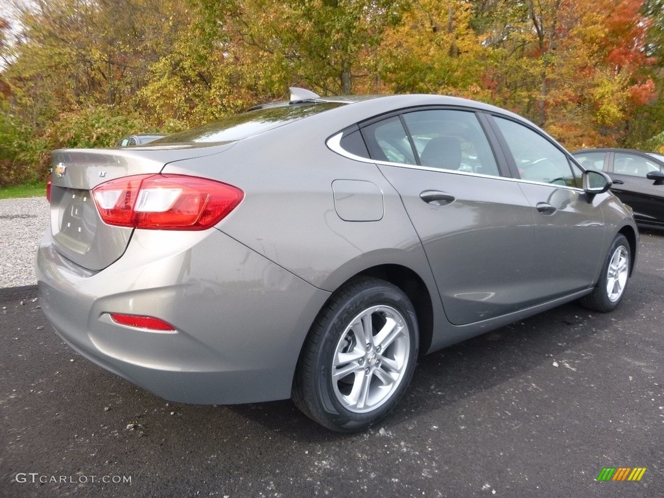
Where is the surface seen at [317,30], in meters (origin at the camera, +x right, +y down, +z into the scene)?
(-0.37, -5.54, 13.21)

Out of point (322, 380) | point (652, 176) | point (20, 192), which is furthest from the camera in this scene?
point (20, 192)

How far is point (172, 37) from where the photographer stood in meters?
19.4

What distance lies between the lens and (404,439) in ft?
8.06

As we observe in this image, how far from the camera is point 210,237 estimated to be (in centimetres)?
193

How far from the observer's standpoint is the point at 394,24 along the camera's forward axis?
43.4ft

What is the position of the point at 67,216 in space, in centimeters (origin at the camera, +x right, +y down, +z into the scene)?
(-125, -15, 246)

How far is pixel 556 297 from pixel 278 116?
7.45 feet

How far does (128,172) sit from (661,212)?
869cm

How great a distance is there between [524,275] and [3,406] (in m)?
3.00

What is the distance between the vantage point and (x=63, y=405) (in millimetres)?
2732

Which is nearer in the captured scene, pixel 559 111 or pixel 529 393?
pixel 529 393

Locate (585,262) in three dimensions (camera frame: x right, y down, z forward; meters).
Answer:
(1.86, 0.10, 3.82)

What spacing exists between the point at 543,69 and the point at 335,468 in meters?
21.2

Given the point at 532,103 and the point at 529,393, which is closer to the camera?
the point at 529,393

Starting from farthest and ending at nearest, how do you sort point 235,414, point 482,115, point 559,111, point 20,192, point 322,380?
point 559,111 → point 20,192 → point 482,115 → point 235,414 → point 322,380

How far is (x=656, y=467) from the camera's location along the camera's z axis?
89.7 inches

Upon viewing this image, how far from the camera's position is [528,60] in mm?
20828

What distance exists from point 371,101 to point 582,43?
21.0 m

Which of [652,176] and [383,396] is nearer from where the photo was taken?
[383,396]

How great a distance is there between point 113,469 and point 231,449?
0.49 meters

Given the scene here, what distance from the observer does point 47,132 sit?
15.9m

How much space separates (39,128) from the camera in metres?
16.5
